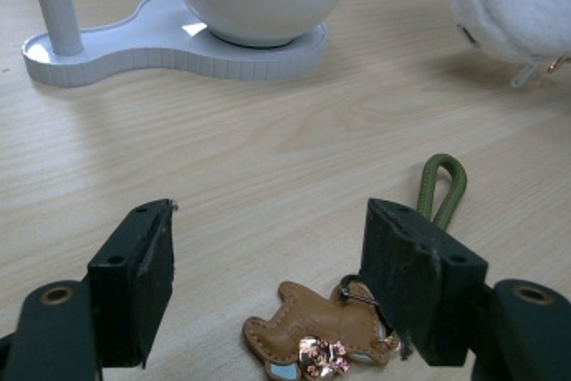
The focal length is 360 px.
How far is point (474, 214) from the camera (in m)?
0.192
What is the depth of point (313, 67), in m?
0.296
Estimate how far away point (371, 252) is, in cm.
9.6
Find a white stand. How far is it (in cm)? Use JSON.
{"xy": [161, 38], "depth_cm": 27.0}
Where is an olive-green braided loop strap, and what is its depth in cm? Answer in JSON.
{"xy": [442, 161], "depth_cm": 20.4}
